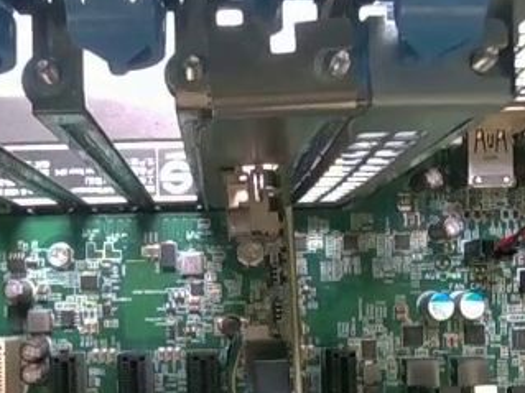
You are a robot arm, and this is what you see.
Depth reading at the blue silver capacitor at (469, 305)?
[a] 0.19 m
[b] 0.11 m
[a]
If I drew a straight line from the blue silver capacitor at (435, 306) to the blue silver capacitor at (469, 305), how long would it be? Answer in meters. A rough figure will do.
0.01 m
